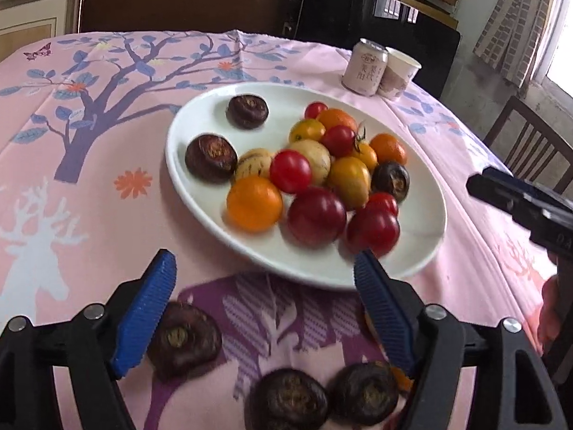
- What's the minimum gripper opening that fits around the red cherry tomato @ (316, 215) (millimetres)? A rough figure will do. Format: JSON
- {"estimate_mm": 39}
- To grasp the small red tomato @ (290, 172), what opening width is needed (millimetres)? A rough figure will do. Format: JSON
- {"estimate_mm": 30}
- Kindly provide the distance between the red cherry tomato @ (316, 215) and the small red tomato @ (290, 172). (in millimetres) A rough figure will do. Format: JSON
- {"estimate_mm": 33}
- What distance is the small red tomato @ (290, 172) from the camera at (millimetres)? A rough figure will do. Format: JSON
- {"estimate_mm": 190}
